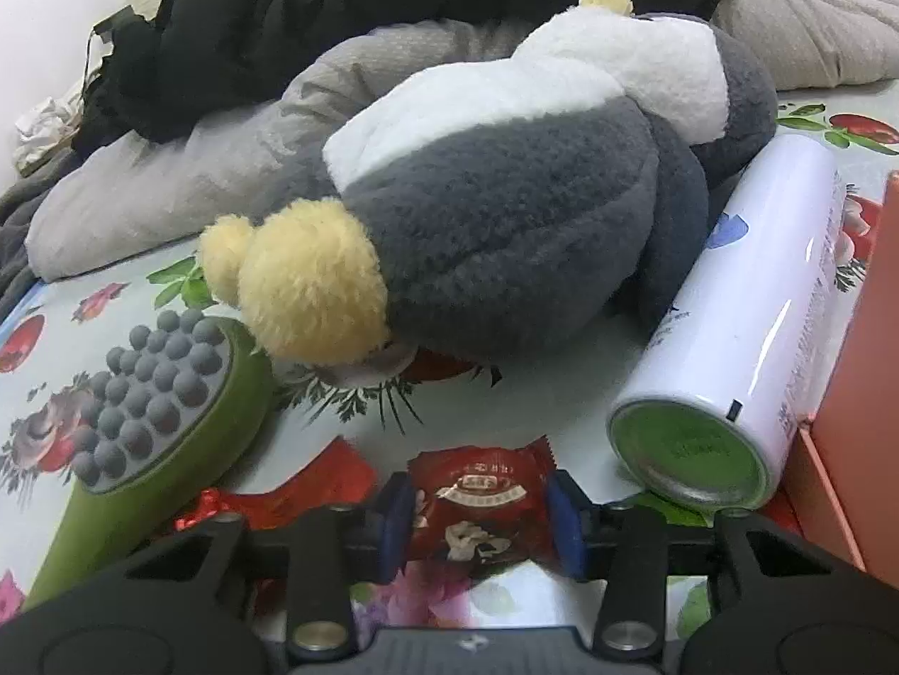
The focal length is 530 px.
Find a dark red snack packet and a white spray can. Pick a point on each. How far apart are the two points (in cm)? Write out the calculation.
Dark red snack packet: at (481, 500), depth ≈ 14.5 cm
White spray can: at (702, 423), depth ≈ 13.8 cm
Difference across the image ≈ 6.6 cm
Depth difference = 14.5 - 13.8 = 0.7 cm
Straight-line distance = √(difference across the image² + depth difference²) = √(6.6² + 0.7²) = 6.6 cm
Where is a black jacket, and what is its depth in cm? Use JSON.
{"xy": [233, 29], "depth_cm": 38.3}
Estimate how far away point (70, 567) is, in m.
0.170
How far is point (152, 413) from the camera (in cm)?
19.2
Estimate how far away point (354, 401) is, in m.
0.236
